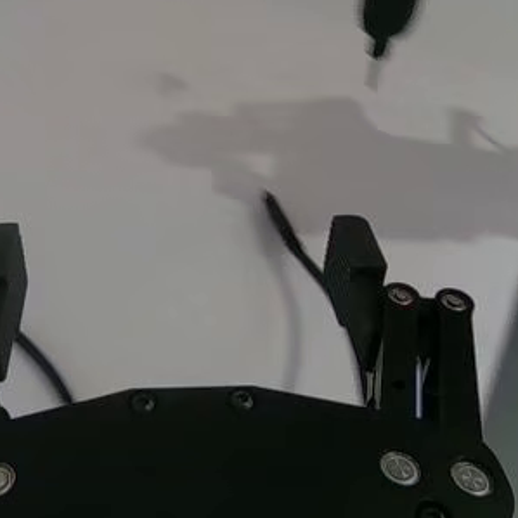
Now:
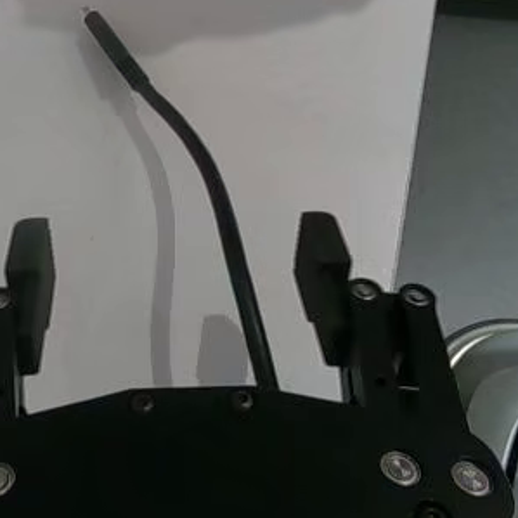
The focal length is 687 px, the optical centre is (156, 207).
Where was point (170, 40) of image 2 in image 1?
[320, 228]
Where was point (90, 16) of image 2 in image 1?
[266, 195]
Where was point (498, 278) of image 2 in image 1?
out of view
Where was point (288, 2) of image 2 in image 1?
[414, 223]
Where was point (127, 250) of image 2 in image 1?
[260, 367]
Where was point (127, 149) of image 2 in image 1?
[273, 295]
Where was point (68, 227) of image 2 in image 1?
[218, 338]
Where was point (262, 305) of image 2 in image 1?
hidden
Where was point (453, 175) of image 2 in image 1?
[516, 453]
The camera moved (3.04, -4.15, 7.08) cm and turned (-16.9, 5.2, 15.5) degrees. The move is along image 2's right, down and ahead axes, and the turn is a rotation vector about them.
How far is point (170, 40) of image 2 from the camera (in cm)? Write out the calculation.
In image 1: (320, 228)
Lens distortion: small
Corrected for the turn = (320, 228) rotated by (16.9, -5.2, -15.5) degrees = (233, -13)
Disparity in x = 233 - 170 = 63 px
Pixels from centre = 233 - 156 = 77 px
Depth = (focal length × move right - pixels from centre × move ahead) / disparity = (687 × 3.04 - 77 × 7.08) / 63 = (2088.48 - 545.16) / 63 = 1543.32 / 63 = 24.5 cm
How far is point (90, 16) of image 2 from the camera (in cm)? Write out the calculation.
In image 1: (266, 195)
Lens distortion: small
Corrected for the turn = (266, 195) rotated by (16.9, -5.2, -15.5) degrees = (172, -34)
Disparity in x = 172 - 90 = 82 px
Pixels from centre = 172 - 156 = 16 px
Depth = (focal length × move right - pixels from centre × move ahead) / disparity = (687 × 3.04 - 16 × 7.08) / 82 = (2088.48 - 113.28) / 82 = 1975.2 / 82 = 24.1 cm
